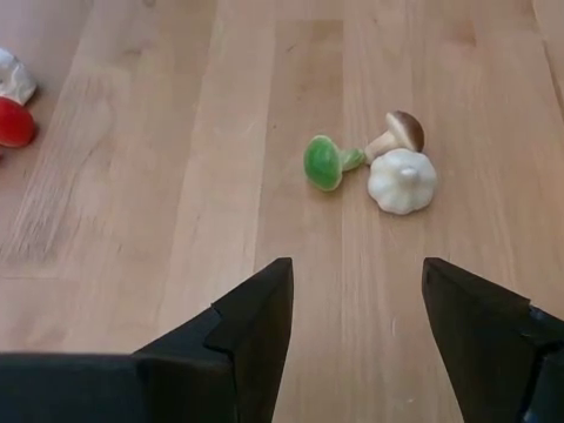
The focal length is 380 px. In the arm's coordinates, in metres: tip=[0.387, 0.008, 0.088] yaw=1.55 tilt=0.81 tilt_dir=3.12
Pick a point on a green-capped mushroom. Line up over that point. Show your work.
Green-capped mushroom: pixel (328, 162)
Going straight down, the gripper lands at: (345, 334)
Error right in the picture ≈ -0.008 m
Error up in the picture ≈ 0.086 m
Picture right, in the arm's axes = (cos(yaw), sin(yaw)) = (cos(1.55), sin(1.55)) = (0.021, 1.000)
Picture up, in the arm's axes = (-sin(yaw), cos(yaw)) = (-1.000, 0.021)
Move = error right × picture right + error up × picture up = -0.008 × (0.021, 1.000) + 0.086 × (-1.000, 0.021) = (-0.086, -0.006) m
New position = tip + move = (0.387, 0.008) + (-0.086, -0.006) = (0.301, 0.002) m
Length of the move = √((-0.086)² + (-0.006)²) = 0.086 m
Lined up to begin with (within 0.02 m)? 0.086 ≥ 0.02, so no
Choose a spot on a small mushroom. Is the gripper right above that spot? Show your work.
Small mushroom: pixel (404, 134)
Going straight down, the gripper lands at: (345, 334)
Error right in the picture ≈ 0.034 m
Error up in the picture ≈ 0.102 m
Picture right, in the arm's axes = (cos(yaw), sin(yaw)) = (cos(1.55), sin(1.55)) = (0.021, 1.000)
Picture up, in the arm's axes = (-sin(yaw), cos(yaw)) = (-1.000, 0.021)
Move = error right × picture right + error up × picture up = 0.034 × (0.021, 1.000) + 0.102 × (-1.000, 0.021) = (-0.101, 0.036) m
New position = tip + move = (0.387, 0.008) + (-0.101, 0.036) = (0.286, 0.044) m
Length of the move = √((-0.101)² + 0.036²) = 0.107 m
Lined up (within 0.02 m)? 0.107 ≥ 0.02, so no
